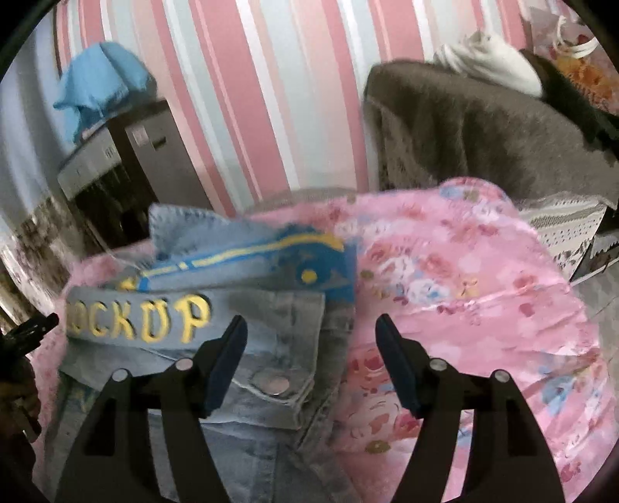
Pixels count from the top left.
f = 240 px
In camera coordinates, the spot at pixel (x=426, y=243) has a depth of nine inches.
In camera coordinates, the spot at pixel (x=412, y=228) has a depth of ten inches.
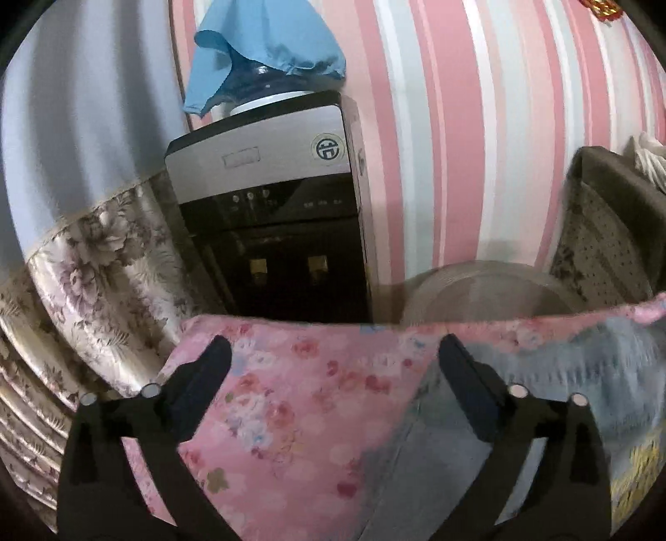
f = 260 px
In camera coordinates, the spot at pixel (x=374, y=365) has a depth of eleven inches.
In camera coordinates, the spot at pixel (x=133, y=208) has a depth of sixteen inches.
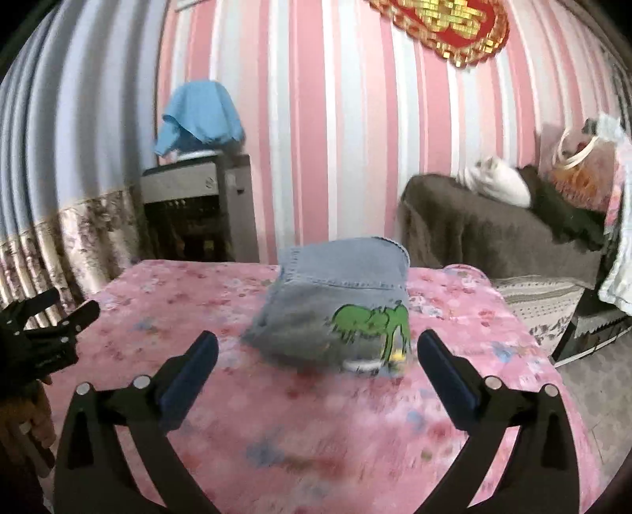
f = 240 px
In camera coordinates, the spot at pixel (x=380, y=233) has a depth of forty inches.
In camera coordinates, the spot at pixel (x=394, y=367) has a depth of ten inches.
